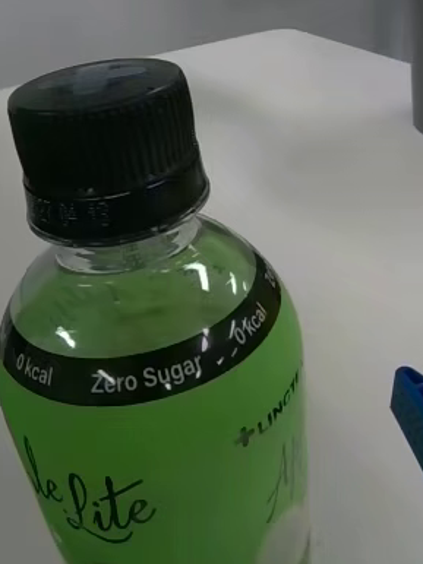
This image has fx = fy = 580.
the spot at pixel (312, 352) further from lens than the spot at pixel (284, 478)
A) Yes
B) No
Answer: A
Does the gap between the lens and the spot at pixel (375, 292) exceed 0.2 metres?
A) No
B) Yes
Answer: B
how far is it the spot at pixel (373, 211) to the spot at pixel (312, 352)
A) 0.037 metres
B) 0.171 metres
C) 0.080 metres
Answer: B
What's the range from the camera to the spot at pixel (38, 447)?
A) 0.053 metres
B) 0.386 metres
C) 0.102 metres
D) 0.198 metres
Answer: C
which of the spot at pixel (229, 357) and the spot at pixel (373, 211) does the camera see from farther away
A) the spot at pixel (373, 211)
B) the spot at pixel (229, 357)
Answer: A
